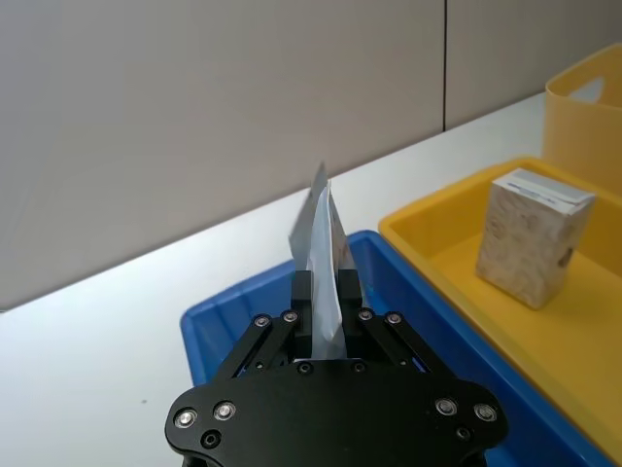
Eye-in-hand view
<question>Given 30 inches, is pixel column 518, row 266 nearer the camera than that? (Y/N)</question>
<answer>Y</answer>
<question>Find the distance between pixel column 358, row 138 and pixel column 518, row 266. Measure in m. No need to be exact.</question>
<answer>My estimate is 0.29 metres.</answer>
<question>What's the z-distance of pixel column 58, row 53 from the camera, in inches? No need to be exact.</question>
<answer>Somewhere near 14 inches.</answer>
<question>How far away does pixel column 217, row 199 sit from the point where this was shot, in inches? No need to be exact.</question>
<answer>It's 20 inches away.</answer>
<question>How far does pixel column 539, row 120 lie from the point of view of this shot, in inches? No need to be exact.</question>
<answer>Depth: 22 inches.</answer>
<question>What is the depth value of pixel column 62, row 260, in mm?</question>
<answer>About 452 millimetres.</answer>
